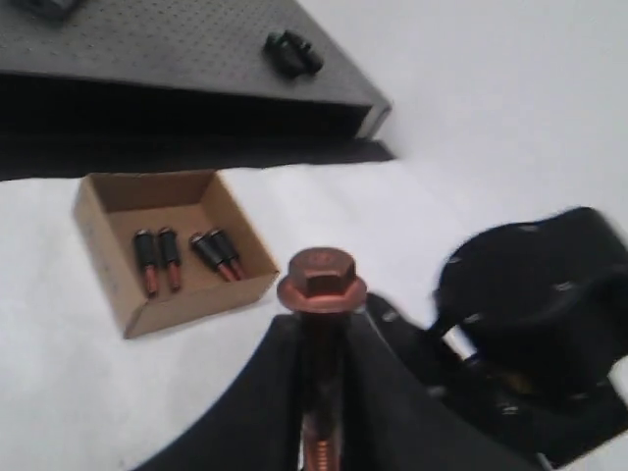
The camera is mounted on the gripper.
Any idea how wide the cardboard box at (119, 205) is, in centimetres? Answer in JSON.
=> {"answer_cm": 15.1}
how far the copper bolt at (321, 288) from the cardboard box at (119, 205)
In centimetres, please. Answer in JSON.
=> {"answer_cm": 44.0}
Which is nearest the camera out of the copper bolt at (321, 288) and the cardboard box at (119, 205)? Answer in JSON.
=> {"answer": "copper bolt"}
